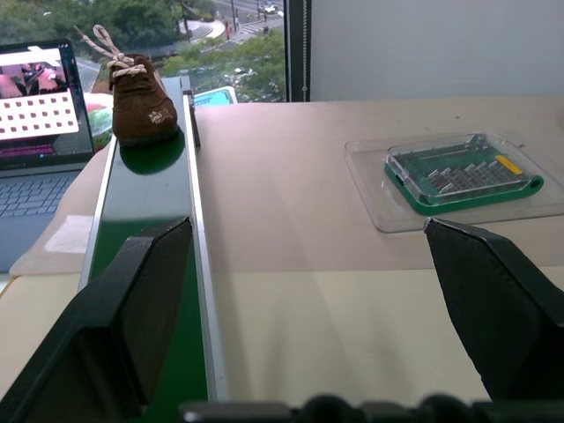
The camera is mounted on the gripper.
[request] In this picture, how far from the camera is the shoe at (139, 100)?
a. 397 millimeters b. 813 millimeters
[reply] a. 397 millimeters
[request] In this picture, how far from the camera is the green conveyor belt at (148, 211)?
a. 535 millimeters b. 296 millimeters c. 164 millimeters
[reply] b. 296 millimeters
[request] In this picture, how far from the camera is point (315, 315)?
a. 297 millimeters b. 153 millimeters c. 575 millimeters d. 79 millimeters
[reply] a. 297 millimeters
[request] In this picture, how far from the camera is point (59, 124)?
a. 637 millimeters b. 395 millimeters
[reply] a. 637 millimeters
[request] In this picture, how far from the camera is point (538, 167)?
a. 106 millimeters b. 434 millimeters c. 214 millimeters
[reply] b. 434 millimeters
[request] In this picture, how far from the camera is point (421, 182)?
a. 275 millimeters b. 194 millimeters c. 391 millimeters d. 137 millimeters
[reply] c. 391 millimeters
